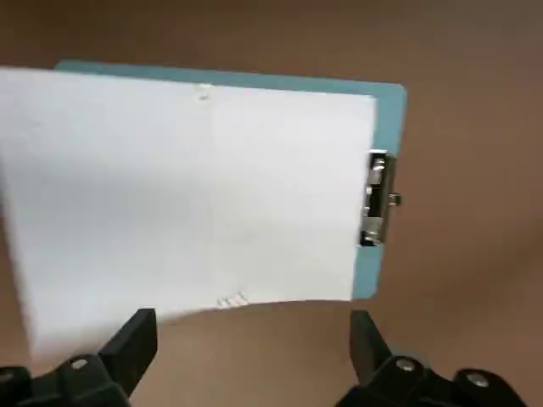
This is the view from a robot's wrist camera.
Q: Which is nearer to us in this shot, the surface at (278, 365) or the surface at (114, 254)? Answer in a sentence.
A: It looks like the surface at (114, 254) is nearer.
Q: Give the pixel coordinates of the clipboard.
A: (386, 119)
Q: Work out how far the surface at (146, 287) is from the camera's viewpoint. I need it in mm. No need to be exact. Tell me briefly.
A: Roughly 330 millimeters from the viewpoint.
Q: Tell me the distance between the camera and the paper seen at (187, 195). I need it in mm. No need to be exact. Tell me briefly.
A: 309 millimeters from the camera.
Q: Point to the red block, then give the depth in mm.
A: I can't find the red block in this picture.
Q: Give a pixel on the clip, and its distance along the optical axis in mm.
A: (375, 199), 321 millimeters
